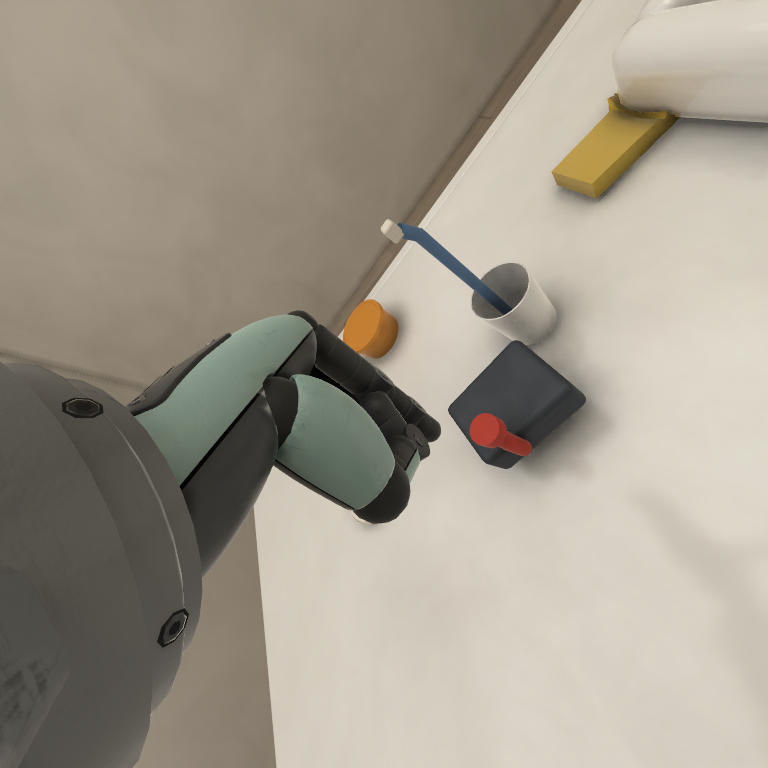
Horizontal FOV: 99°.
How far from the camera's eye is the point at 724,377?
0.896 ft

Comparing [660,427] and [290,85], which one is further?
[290,85]

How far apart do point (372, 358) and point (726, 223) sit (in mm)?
485

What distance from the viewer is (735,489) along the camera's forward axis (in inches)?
9.84

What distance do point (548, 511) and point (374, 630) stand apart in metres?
0.292

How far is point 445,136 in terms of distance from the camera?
195.7cm

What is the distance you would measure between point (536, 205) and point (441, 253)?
263mm

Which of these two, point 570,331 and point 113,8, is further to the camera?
point 113,8

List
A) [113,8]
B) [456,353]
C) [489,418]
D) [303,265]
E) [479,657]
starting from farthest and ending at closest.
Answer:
[303,265] → [113,8] → [456,353] → [479,657] → [489,418]

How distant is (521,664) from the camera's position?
31.4 cm

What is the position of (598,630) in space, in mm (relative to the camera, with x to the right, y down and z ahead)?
(183, 210, 282)

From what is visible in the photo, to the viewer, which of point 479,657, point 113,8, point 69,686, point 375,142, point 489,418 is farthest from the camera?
point 375,142

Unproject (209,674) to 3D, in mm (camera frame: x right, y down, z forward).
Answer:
(-733, 1220, 1387)

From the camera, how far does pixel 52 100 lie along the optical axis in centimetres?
135.5

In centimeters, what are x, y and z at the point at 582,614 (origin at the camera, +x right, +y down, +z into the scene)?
(17.6, 20.4, 29.3)

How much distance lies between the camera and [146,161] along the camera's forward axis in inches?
61.75

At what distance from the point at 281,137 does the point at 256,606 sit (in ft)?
7.900

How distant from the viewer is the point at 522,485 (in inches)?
14.31

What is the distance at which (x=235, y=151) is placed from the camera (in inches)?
65.38

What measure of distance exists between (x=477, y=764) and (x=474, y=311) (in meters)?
0.451

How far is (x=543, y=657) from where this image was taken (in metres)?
0.303

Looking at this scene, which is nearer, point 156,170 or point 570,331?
point 570,331

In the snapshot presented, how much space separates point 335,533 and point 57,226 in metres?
2.091
